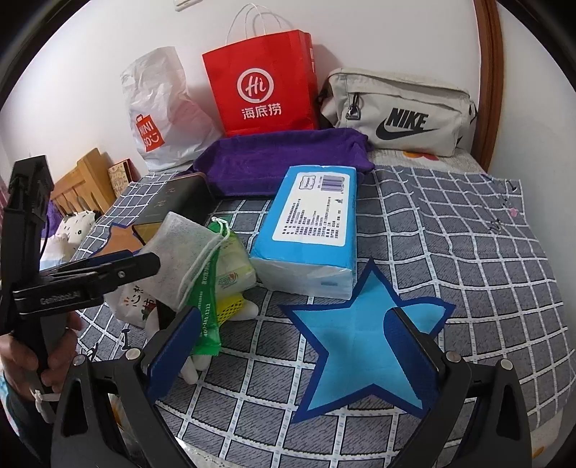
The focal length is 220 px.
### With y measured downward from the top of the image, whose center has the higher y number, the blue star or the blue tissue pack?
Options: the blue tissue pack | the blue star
the blue star

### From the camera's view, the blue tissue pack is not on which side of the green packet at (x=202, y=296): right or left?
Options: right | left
left

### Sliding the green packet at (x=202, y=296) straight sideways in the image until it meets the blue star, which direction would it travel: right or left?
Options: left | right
right

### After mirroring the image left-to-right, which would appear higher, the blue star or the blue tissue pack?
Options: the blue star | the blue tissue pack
the blue tissue pack

